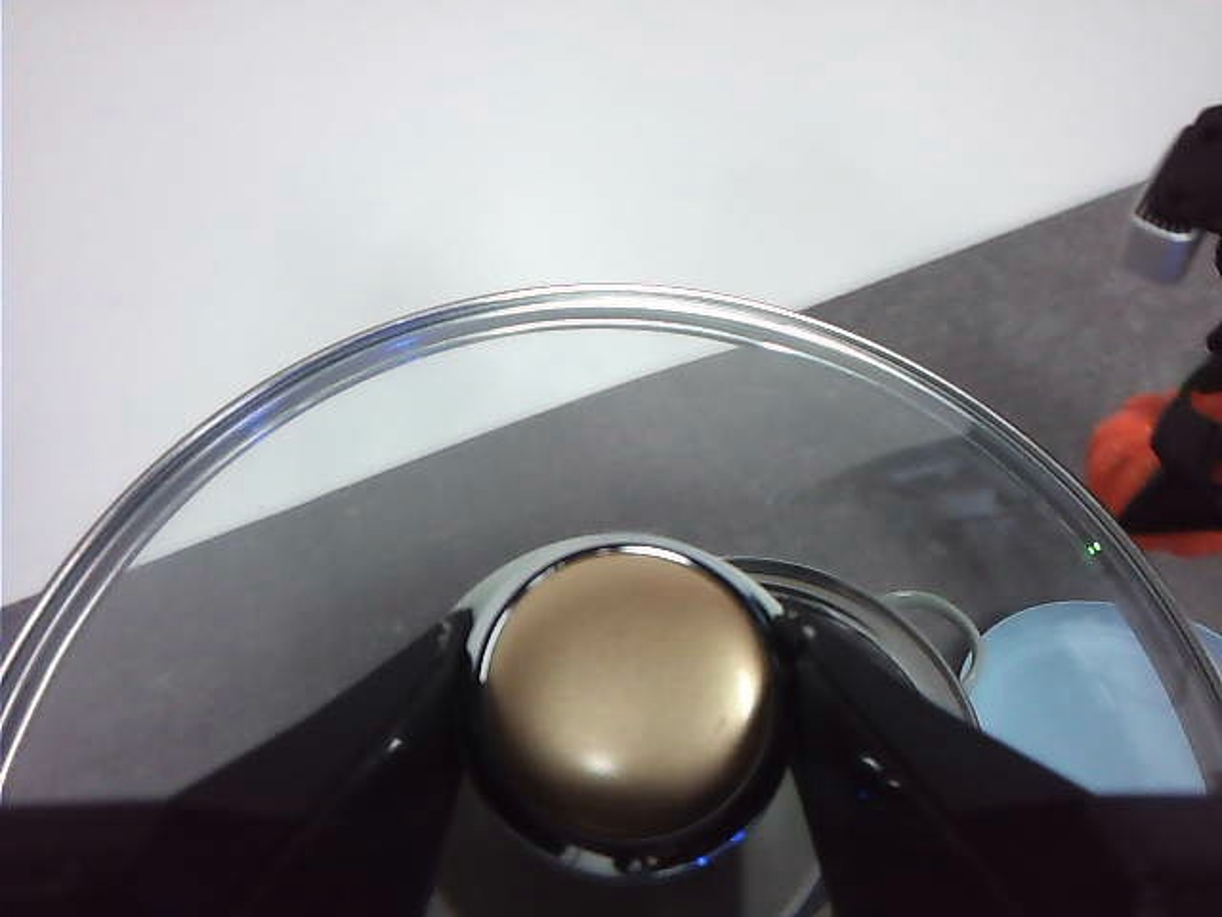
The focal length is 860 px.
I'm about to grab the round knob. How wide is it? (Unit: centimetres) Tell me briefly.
My estimate is 3.7 cm.

